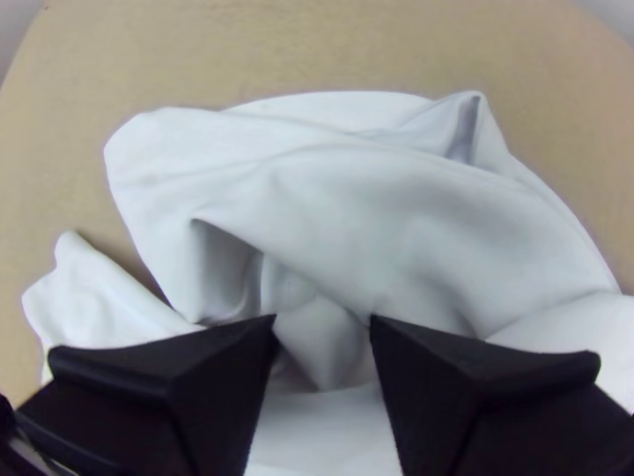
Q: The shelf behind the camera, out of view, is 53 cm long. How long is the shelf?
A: 53 cm
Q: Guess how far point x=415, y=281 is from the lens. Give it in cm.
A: Roughly 14.3cm from the viewpoint.
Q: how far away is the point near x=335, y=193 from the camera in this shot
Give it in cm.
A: I'd say 13.6cm.
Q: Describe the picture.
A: A black two-fingered gripper is over a crumpled white cloth lying on a tan surface.
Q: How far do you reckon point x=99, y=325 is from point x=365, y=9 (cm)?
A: 28.2cm
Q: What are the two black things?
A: They look like the fingers of a gripper.
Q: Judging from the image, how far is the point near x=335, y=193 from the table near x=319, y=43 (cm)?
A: It comes to 11.4cm.
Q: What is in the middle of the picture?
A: It is a crumpled piece of fabric.
